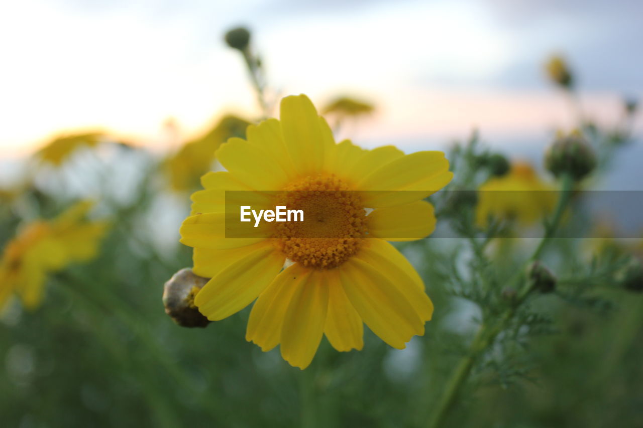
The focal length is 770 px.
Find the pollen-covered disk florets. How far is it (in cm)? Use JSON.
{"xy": [321, 222], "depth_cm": 15.0}
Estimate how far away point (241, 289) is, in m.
0.144
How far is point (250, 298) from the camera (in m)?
0.144
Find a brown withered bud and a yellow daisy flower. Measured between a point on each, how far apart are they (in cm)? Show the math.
Brown withered bud: pixel (184, 298), depth ≈ 14.8 cm
Yellow daisy flower: pixel (310, 247), depth ≈ 14.9 cm
Gap across the image ≈ 2.6 cm
Depth gap = 14.9 − 14.8 = 0.1 cm
Distance = √(gap across the image² + depth gap²) = √(2.6² + 0.1²) = 2.6 cm
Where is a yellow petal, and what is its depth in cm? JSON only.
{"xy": [305, 321], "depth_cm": 14.6}
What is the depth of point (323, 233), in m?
0.151
